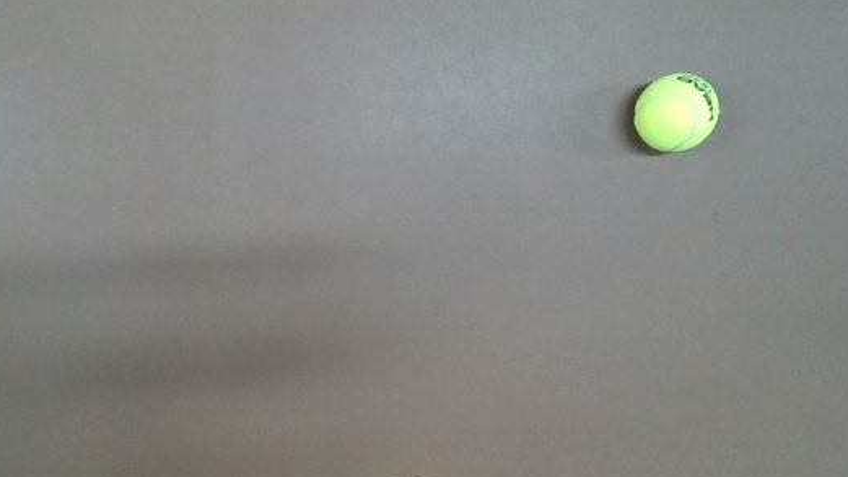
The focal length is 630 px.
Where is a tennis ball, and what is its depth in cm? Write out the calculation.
Pixel: (677, 108)
Opposite edges: (677, 74), (677, 150)
Span in the image = 150 - 74 = 76 px
Actual span ≈ 6.6 cm
Depth = focal length × actual span / span in the image = 630 × 6.6 / 76 = 54.7 cm
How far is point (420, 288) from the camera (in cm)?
62.3
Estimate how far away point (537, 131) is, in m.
0.589
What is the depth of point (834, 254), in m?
0.606
